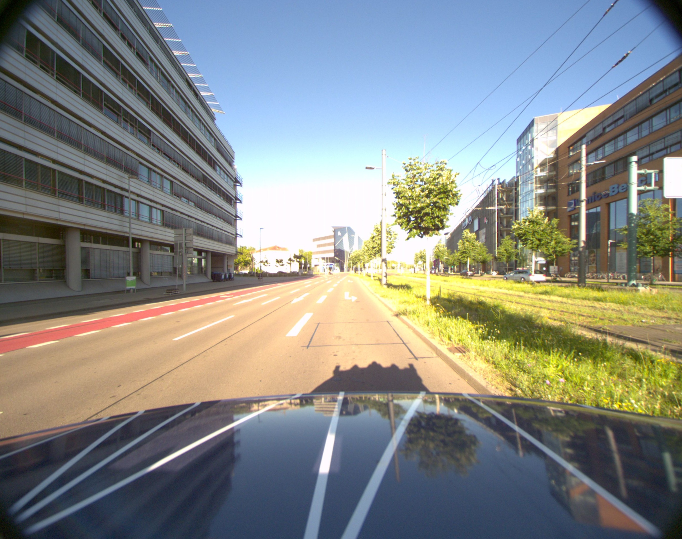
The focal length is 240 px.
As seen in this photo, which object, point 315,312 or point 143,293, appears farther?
point 143,293

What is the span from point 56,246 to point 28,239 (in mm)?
1542

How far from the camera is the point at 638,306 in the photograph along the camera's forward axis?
10264 mm

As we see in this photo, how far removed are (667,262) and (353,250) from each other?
51533 millimetres

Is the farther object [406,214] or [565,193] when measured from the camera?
[565,193]

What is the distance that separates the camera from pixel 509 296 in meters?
14.6

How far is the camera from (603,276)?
3160cm

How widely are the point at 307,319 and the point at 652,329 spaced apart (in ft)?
33.7

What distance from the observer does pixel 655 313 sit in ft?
30.1

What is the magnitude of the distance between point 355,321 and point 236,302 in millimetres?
9134

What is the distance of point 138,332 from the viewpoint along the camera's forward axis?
7312 mm

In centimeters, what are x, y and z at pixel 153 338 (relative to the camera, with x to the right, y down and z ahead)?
(-515, 179, 652)

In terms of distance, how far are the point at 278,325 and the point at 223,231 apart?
3344 centimetres

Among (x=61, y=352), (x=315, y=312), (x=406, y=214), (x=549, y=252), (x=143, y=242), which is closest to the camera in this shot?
(x=61, y=352)

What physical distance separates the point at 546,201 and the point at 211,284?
61184 millimetres

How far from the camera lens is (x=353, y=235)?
247 ft

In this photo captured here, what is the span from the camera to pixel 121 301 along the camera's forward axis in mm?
14476

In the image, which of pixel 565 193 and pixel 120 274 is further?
pixel 565 193

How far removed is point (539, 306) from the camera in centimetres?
1104

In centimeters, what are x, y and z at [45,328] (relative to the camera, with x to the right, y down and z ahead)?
(-1029, 194, 831)

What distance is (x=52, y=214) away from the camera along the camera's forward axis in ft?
42.6

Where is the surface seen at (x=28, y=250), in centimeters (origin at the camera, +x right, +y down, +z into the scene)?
(-1679, -114, 1280)

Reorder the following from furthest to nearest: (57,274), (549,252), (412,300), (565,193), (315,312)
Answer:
(565,193) > (549,252) > (57,274) > (412,300) > (315,312)
